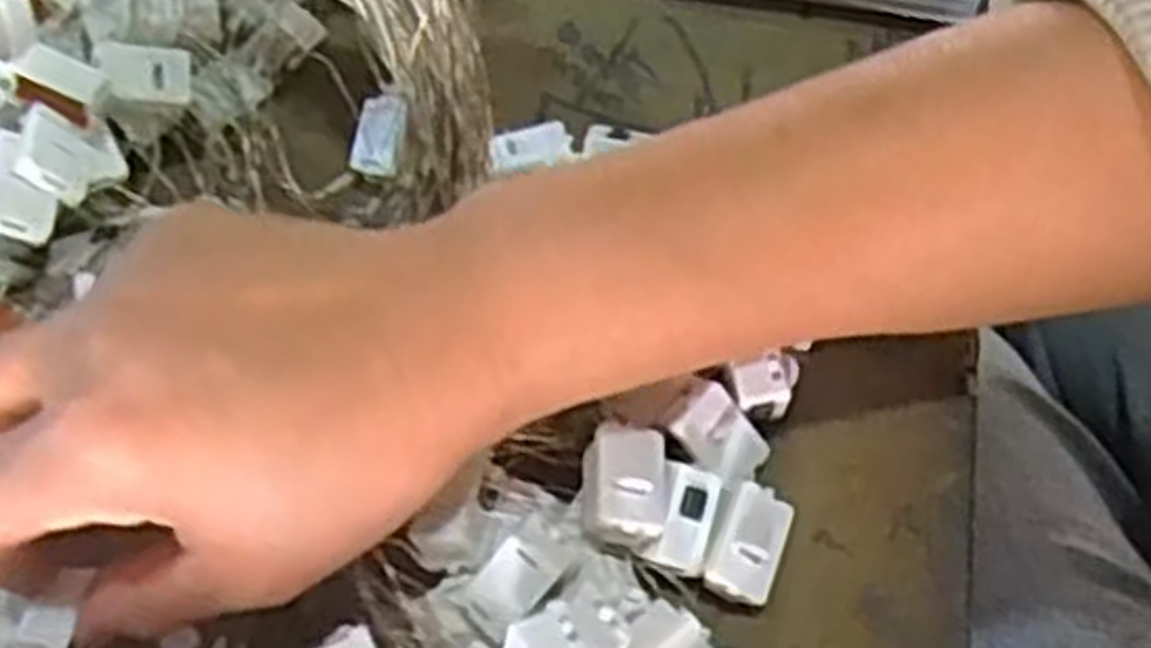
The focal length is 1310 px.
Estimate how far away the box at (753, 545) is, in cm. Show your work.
Opposite edges: (766, 487), (730, 603)
Real size ≈ 3.0 cm
Size in pixels = √((766 − 730)² + (603 − 487)²) = 121 px
Distance from the camera = focal length × real size / size in pixels = 1310 × 3.0 / 121 = 32.5 cm
